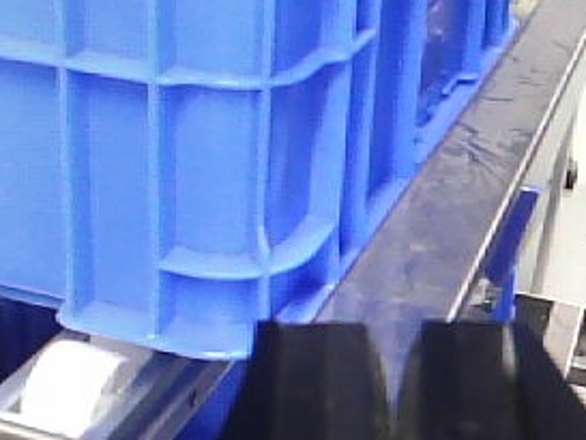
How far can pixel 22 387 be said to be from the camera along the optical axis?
0.343 meters

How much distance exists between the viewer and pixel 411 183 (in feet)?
1.336

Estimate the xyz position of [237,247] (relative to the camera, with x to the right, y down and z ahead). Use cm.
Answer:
(-1.5, 0.8, 30.4)

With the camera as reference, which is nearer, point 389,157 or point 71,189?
point 71,189

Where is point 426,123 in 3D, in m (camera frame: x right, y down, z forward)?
(0.057, -0.042, 0.454)

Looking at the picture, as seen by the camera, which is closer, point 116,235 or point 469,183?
point 116,235

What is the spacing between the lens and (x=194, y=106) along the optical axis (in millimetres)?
285

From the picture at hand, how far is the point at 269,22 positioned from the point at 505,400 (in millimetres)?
184

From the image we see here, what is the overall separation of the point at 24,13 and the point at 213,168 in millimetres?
64

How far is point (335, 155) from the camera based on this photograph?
1.063ft

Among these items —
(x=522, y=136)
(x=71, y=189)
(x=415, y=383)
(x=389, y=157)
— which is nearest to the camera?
(x=415, y=383)

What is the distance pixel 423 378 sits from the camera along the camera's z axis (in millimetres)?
102

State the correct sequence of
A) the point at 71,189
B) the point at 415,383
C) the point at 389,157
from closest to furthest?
1. the point at 415,383
2. the point at 71,189
3. the point at 389,157

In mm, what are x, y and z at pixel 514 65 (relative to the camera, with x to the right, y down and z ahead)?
(113, -79, 531)

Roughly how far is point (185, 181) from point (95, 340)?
0.071m

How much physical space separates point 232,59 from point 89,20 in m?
0.039

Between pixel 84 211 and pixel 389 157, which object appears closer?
pixel 84 211

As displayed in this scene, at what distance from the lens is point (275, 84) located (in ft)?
0.911

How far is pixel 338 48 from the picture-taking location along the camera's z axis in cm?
30.6

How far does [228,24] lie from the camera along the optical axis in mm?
271

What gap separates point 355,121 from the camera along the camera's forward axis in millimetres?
343

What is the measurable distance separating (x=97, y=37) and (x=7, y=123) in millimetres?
41

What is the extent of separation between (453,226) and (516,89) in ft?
0.499
